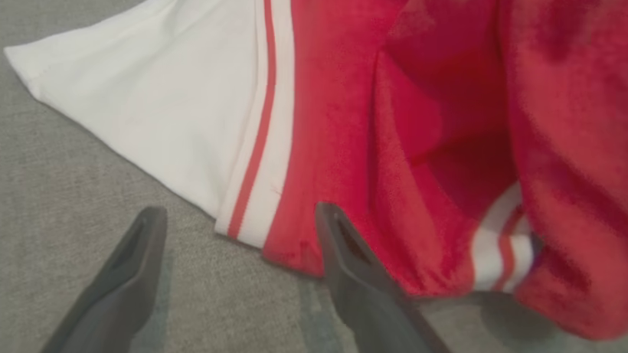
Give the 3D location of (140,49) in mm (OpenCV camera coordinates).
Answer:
(-72, -53, 147)

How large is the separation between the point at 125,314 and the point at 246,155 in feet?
0.23

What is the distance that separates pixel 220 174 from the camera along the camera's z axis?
4.70 inches

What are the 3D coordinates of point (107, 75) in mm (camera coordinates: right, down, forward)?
(-79, -40, 134)

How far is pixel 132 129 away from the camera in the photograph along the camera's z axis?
0.394ft

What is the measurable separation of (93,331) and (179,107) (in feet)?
0.29

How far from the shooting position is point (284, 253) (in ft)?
0.37

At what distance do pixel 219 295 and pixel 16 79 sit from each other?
114 mm

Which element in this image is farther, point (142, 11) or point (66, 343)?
point (142, 11)

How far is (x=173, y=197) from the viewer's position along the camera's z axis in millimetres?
114

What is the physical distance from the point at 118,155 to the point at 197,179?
28 millimetres

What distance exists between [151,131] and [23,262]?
0.06 m

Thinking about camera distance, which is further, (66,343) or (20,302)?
(20,302)

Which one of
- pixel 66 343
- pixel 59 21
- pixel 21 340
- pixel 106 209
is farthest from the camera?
pixel 59 21

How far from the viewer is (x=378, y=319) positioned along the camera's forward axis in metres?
0.08

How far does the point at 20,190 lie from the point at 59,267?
2.9 cm

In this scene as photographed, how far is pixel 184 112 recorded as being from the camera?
0.13 meters

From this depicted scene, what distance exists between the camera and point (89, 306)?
0.205ft

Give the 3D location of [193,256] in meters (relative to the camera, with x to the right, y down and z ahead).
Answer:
(-0.036, 0.024, 0.106)

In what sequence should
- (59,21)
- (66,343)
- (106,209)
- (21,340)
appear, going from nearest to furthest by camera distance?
1. (66,343)
2. (21,340)
3. (106,209)
4. (59,21)

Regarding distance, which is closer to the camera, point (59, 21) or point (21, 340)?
point (21, 340)

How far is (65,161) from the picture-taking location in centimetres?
10.9

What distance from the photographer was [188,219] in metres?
0.11
